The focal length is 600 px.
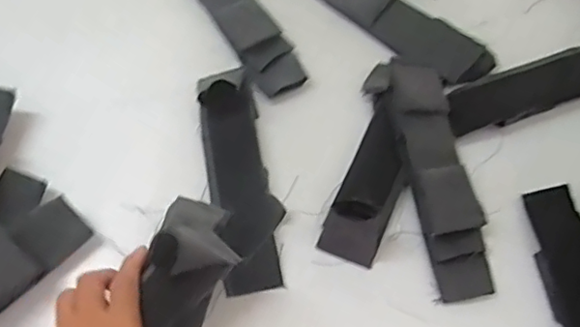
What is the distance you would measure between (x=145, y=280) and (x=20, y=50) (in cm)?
32.9

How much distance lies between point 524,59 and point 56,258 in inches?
16.97

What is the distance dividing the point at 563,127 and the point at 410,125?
0.140 meters

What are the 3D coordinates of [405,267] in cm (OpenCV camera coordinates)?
(8.9, 8.0, 46.1)

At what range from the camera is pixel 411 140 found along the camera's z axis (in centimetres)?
48.8

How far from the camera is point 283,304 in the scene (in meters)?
0.455

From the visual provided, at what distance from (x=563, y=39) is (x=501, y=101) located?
0.325 ft

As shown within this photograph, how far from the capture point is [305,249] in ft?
1.533

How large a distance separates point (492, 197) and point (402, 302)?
0.113m

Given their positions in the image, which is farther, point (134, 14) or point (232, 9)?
point (134, 14)

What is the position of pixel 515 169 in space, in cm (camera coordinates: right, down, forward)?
(18.6, 0.5, 49.4)

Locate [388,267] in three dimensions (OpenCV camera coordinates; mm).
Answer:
(76, 80, 463)

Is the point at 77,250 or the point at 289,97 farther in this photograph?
the point at 289,97

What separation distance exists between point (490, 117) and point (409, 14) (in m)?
0.124

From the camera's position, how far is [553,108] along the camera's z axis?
1.735 ft

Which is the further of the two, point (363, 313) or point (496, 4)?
point (496, 4)

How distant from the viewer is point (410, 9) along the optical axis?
0.553 metres

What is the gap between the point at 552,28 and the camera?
0.561 metres

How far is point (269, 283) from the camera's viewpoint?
0.454 m

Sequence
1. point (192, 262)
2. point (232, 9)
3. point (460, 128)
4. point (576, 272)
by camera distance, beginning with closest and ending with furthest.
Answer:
point (192, 262)
point (576, 272)
point (460, 128)
point (232, 9)

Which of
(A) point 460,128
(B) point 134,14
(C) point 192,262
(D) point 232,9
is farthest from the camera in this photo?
(B) point 134,14

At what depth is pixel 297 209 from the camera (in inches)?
19.02

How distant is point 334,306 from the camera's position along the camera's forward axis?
45.5 cm
